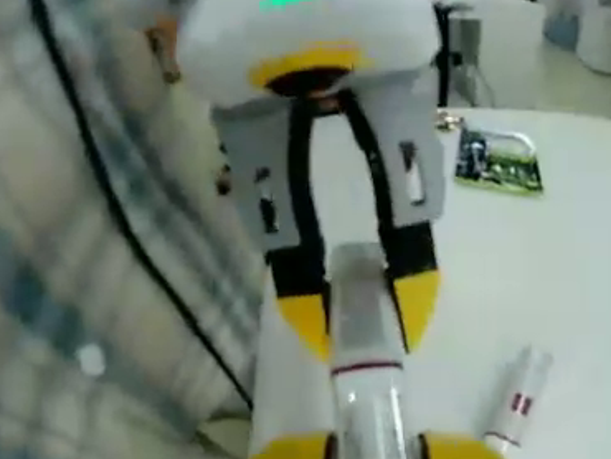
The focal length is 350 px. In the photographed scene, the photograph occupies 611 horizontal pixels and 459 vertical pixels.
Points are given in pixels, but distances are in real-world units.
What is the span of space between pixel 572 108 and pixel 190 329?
2602 mm

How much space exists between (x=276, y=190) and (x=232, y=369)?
0.183 m

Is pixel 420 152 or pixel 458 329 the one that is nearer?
pixel 420 152

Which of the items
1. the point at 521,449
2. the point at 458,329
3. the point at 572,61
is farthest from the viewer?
the point at 572,61

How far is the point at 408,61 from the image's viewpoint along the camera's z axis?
0.263 ft

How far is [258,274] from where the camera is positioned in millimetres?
334

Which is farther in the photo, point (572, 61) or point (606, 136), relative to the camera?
point (572, 61)

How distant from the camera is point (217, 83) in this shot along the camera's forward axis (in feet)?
0.269

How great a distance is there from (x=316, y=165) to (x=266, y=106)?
354 mm

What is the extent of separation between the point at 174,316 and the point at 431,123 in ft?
0.596

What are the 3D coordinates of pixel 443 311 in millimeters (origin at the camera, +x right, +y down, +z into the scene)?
(121, 72, 283)

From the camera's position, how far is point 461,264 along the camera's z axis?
1.025ft

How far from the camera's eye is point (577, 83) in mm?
2058

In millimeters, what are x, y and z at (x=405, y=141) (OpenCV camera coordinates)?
(36, -34, 125)

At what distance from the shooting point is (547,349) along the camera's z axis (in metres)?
0.230

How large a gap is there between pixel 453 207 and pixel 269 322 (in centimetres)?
23.7

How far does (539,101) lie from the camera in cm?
185.1

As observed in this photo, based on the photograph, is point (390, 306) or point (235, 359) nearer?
point (390, 306)

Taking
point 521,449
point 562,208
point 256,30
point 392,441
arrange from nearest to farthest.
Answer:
point 256,30 < point 392,441 < point 521,449 < point 562,208

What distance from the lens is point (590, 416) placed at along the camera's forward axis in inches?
6.94

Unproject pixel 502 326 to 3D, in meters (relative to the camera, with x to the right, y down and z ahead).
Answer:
(0.170, 0.082, 0.257)

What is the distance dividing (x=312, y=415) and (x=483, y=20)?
1989 millimetres

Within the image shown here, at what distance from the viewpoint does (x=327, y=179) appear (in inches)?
17.55
